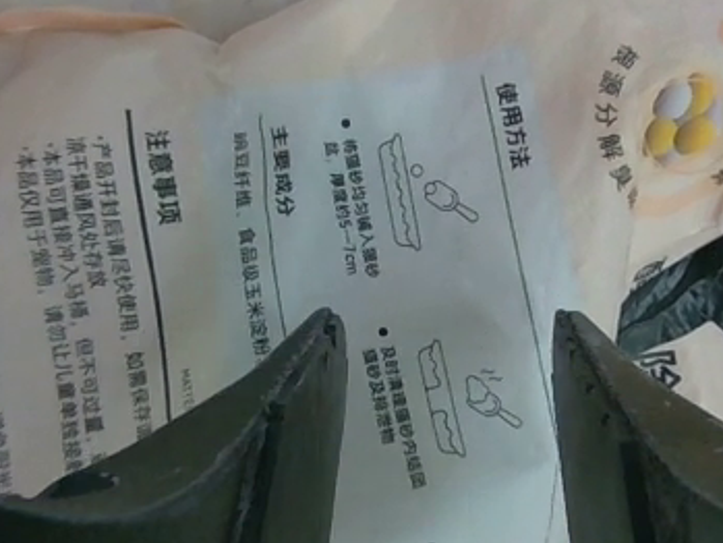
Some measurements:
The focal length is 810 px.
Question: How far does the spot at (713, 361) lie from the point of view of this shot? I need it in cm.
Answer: 20.1 centimetres

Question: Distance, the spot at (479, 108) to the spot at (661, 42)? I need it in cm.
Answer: 4.0 centimetres

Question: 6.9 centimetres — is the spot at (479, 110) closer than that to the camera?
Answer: no

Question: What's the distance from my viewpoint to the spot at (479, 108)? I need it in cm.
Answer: 16.4 centimetres

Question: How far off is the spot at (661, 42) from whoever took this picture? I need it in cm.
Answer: 15.8 centimetres

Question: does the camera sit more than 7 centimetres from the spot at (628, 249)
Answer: yes

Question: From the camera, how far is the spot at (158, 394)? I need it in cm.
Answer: 15.6 centimetres

